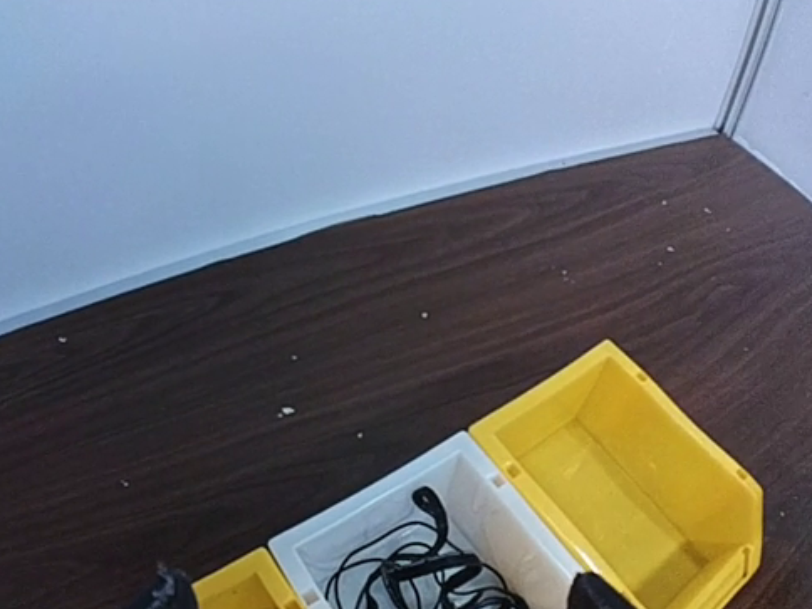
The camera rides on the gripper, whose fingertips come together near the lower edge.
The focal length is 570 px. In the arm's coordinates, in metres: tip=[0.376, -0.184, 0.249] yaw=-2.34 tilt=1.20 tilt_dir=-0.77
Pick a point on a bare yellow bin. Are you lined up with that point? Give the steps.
Bare yellow bin: at (653, 507)
Going straight down, the gripper lands: below the image
Gap right in the image: about 0.190 m
Gap up in the image: about 0.117 m
Image right, in the arm's axes = (cos(yaw), sin(yaw)) = (cos(-2.34), sin(-2.34)) = (-0.696, -0.718)
Image up, in the arm's axes = (-sin(yaw), cos(yaw)) = (0.718, -0.696)
Move = gap right * image right + gap up * image up = 0.190 * (-0.696, -0.718) + 0.117 * (0.718, -0.696) = (-0.048, -0.218) m
New position = tip + move = (0.376, -0.184) + (-0.048, -0.218) = (0.328, -0.402) m
Distance to move = sqrt((-0.048)^2 + (-0.218)^2) = 0.223 m
Lined up (within 0.02 m)? 0.223 >= 0.02, so no
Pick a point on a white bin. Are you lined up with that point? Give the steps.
White bin: at (492, 522)
Going straight down, the gripper lands: below the image
Gap right in the image: about 0.063 m
Gap up in the image: about 0.094 m
Image right, in the arm's axes = (cos(yaw), sin(yaw)) = (cos(-2.34), sin(-2.34)) = (-0.696, -0.718)
Image up, in the arm's axes = (-sin(yaw), cos(yaw)) = (0.718, -0.696)
Move = gap right * image right + gap up * image up = 0.063 * (-0.696, -0.718) + 0.094 * (0.718, -0.696) = (0.024, -0.111) m
New position = tip + move = (0.376, -0.184) + (0.024, -0.111) = (0.400, -0.295) m
Distance to move = sqrt(0.024^2 + (-0.111)^2) = 0.114 m
Lined up (within 0.02 m)? 0.114 >= 0.02, so no
